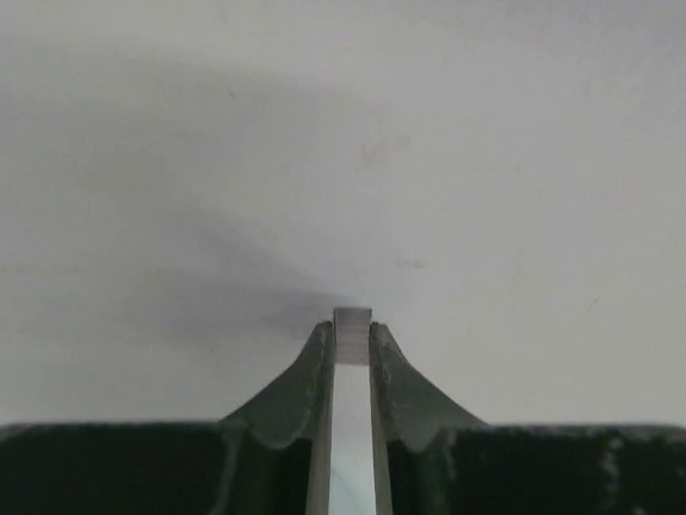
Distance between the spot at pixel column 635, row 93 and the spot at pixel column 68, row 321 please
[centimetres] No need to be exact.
I get 20 cm.

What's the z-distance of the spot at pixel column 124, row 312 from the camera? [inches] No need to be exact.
Roughly 7 in from the viewpoint.

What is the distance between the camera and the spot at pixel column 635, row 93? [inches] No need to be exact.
Roughly 5 in from the viewpoint.

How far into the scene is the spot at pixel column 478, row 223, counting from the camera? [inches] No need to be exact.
That's 6 in.

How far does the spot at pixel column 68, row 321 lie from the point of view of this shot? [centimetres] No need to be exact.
Roughly 17 cm from the viewpoint.

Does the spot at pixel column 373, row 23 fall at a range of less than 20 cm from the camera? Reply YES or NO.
YES

